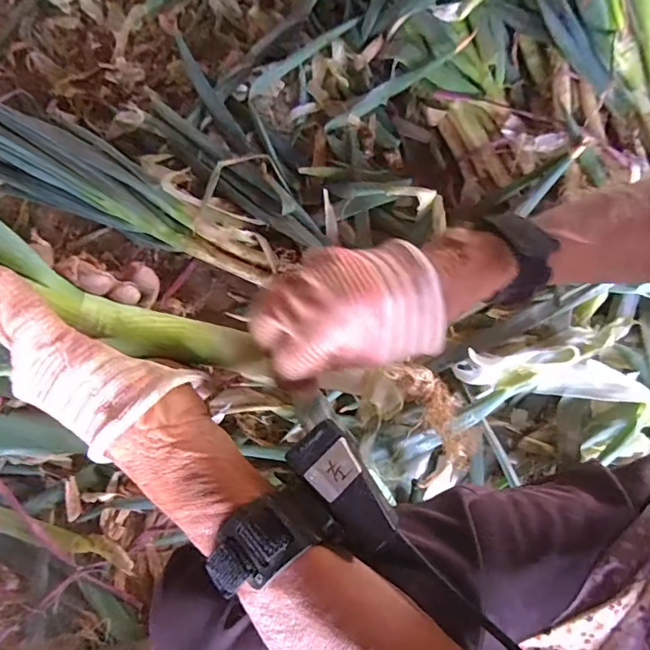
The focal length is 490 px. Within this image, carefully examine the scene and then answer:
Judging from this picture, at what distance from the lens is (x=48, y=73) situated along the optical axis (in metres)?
1.08

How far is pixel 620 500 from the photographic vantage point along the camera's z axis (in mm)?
302

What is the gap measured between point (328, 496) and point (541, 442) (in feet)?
1.60

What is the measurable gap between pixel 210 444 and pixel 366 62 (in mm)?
942

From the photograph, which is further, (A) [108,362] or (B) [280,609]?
(A) [108,362]

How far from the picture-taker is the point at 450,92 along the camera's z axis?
0.92 m

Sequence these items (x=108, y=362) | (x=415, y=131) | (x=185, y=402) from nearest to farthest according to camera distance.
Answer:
(x=108, y=362) → (x=185, y=402) → (x=415, y=131)

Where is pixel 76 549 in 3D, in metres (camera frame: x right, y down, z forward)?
(-0.352, 0.319, 0.660)

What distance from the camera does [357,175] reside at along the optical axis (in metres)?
0.90

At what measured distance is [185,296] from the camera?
2.841 ft

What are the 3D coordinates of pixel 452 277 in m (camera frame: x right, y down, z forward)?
(0.073, -0.026, 0.288)

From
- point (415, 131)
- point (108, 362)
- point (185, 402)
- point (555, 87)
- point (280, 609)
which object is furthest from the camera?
point (415, 131)

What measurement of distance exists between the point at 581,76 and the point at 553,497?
2.579 feet

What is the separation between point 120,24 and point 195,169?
46.7cm

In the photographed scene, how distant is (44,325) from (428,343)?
20.1 centimetres

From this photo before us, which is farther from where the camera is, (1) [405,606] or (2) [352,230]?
(2) [352,230]

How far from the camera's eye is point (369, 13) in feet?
3.29

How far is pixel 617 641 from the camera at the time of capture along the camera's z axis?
0.26m

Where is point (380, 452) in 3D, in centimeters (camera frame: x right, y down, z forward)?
(7.6, 17.9, 66.3)

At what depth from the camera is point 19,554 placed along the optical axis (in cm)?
67.0

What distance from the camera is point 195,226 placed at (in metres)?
0.83

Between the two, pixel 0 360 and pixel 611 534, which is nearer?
pixel 0 360

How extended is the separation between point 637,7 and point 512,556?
32.02 inches
